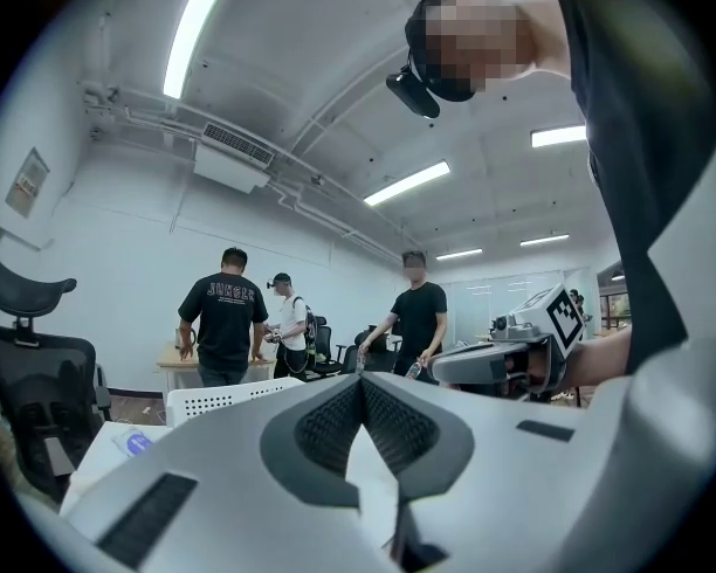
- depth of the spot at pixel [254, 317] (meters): 1.162
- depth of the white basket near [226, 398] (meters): 0.351
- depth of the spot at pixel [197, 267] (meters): 1.771
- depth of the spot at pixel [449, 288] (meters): 5.176
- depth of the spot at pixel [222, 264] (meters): 1.047
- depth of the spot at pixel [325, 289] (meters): 3.248
